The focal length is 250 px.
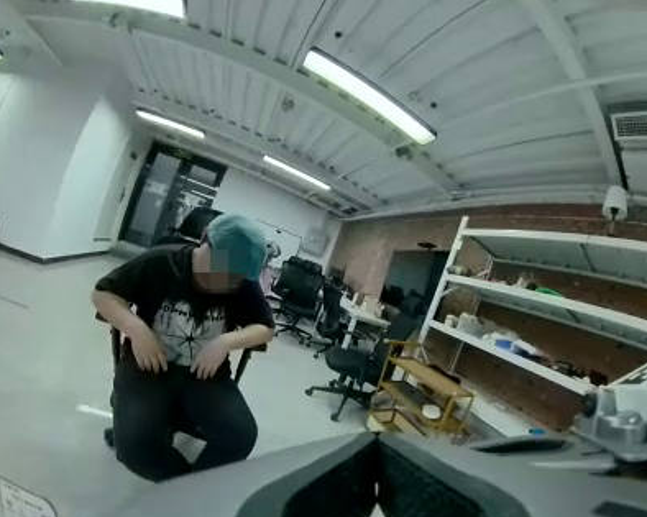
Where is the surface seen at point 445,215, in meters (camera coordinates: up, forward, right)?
(0.642, 3.165, 1.636)

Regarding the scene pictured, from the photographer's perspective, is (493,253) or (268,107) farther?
(268,107)

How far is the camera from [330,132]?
335.8 cm

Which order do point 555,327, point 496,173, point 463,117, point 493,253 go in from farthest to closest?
1. point 496,173
2. point 493,253
3. point 463,117
4. point 555,327

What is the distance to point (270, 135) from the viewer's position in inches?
160.44

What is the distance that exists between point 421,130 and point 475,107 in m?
0.539

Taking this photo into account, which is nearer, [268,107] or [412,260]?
[412,260]

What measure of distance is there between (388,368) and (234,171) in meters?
4.865

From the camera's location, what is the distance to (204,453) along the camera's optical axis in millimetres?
709

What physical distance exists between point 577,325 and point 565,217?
103.6 centimetres

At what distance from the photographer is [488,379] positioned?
1696mm

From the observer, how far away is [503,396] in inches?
59.56

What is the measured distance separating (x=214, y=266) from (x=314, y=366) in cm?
231.8

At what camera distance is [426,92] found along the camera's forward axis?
1.958m

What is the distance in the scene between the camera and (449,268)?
6.233 ft

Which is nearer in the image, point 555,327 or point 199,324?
point 199,324

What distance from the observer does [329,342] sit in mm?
3648

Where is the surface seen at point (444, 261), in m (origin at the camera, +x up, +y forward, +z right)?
(0.002, 2.286, 1.186)

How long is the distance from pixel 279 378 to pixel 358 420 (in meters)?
0.858

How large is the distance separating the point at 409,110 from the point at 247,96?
7.552 feet

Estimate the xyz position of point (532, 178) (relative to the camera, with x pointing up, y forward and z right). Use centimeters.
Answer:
(101.5, 214.7, 220.7)

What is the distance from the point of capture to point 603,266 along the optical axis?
1090mm

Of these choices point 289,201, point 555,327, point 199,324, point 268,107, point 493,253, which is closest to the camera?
point 199,324
